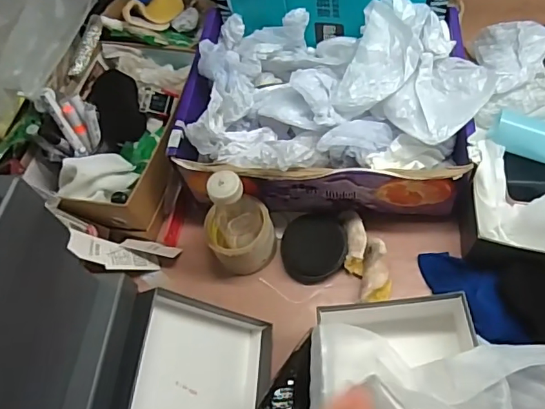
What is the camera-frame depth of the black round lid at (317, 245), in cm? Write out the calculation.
Edges: (313, 213), (313, 284)
Real size across the line of sight ~ 10.0 cm
Size in the image = 284 - 213 = 71 px
Focal length ~ 480 px
Depth = focal length * real size / size in the image = 480 * 10.0 / 71 = 67.6 cm
